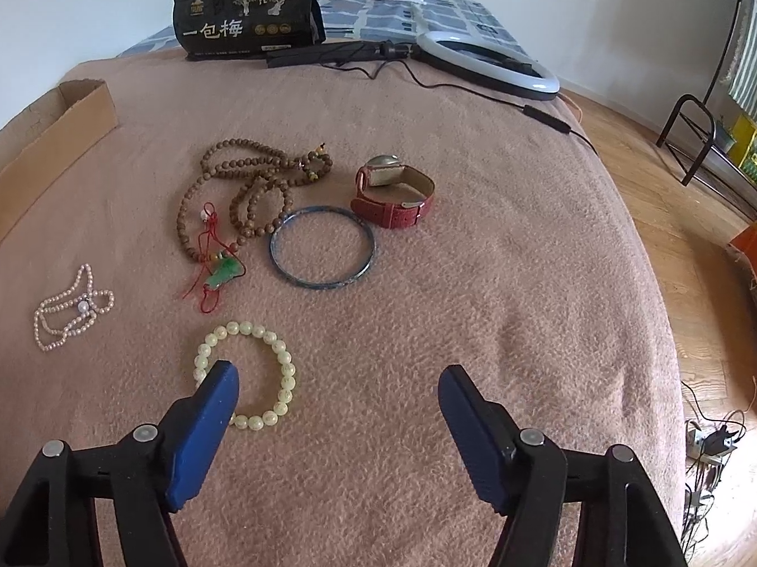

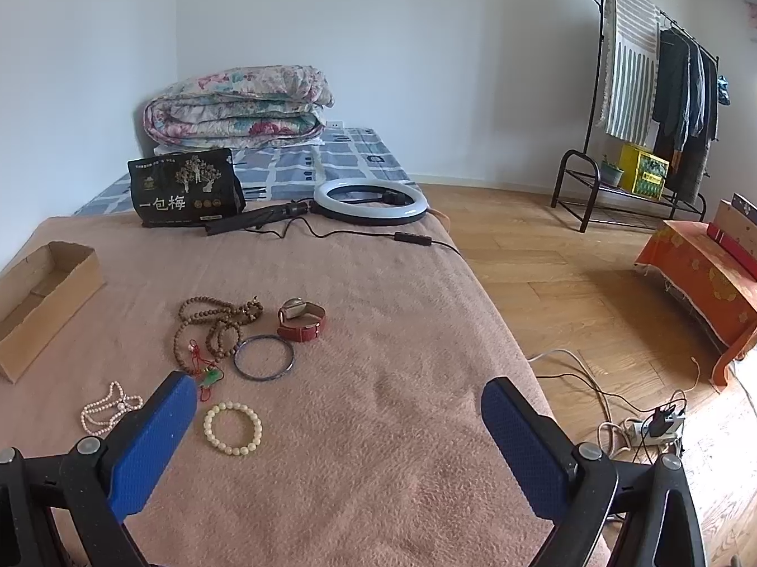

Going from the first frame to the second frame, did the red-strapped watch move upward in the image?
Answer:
No
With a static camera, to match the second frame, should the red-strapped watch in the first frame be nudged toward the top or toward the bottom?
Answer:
Toward the bottom
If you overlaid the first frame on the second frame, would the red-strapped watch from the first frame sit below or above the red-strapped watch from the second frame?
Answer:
Above
